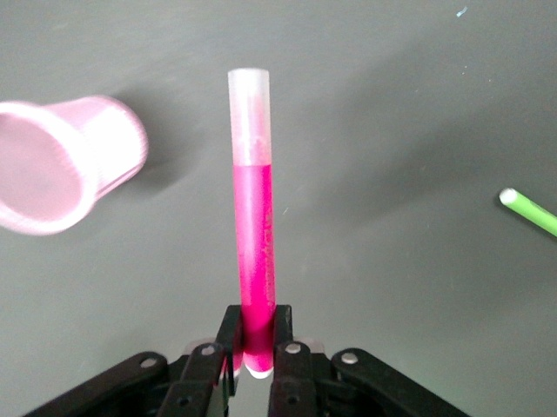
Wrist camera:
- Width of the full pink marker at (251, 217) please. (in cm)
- The real width of the full pink marker at (251, 217) is roughly 1.6 centimeters.
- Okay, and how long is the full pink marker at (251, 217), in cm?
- Taking its longest dimension, the full pink marker at (251, 217) measures about 13.1 centimeters.
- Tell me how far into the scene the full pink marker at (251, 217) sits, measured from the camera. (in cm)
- From the lens, the full pink marker at (251, 217) is about 13.7 centimeters away.
